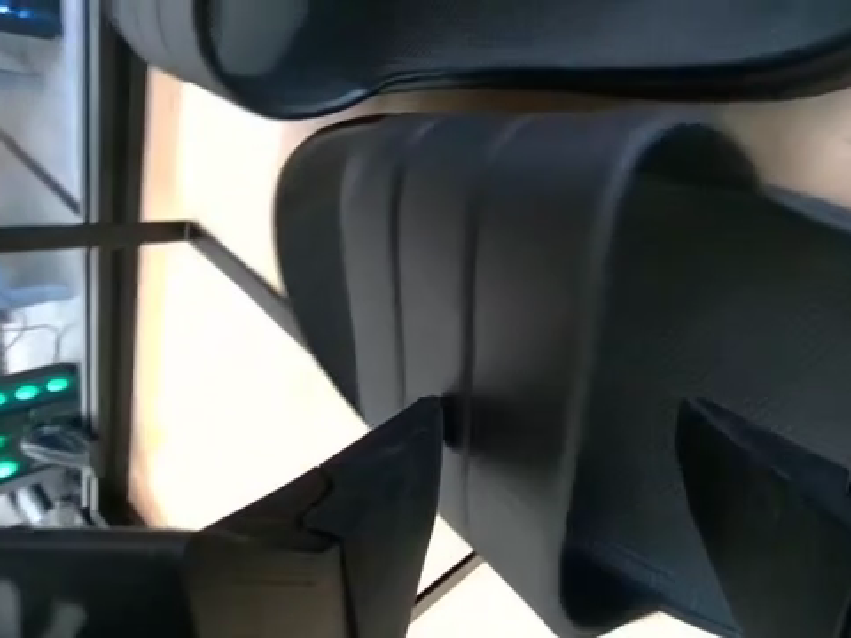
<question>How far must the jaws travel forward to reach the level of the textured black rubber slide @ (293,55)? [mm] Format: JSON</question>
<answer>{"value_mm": 71}</answer>
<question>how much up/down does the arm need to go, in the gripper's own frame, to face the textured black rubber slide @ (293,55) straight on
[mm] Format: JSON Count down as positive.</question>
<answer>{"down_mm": -71}</answer>
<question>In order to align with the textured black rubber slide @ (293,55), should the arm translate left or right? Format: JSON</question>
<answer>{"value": "left"}</answer>
